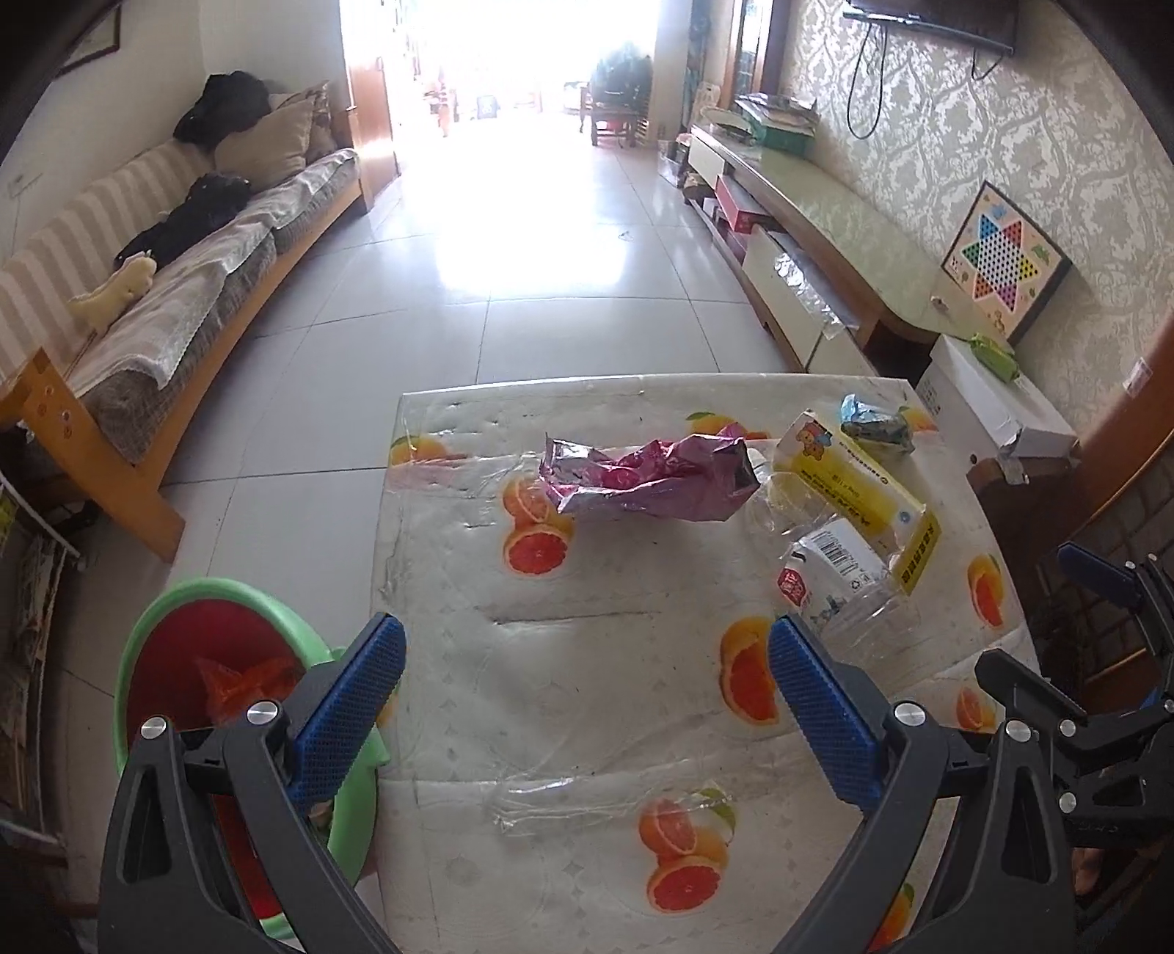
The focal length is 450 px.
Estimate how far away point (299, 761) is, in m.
0.058
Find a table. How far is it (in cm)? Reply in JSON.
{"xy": [588, 734], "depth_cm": 22.9}
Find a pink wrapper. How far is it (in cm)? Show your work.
Location: (646, 478)
Edge pixels: (542, 481), (756, 476)
Size in the image = √((756 - 542)² + (481 - 476)²) = 214 px
Real size ≈ 13.7 cm
Distance = focal length · real size / size in the image = 450 · 13.7 / 214 = 28.8 cm
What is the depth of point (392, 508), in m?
0.305
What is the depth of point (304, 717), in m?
0.066
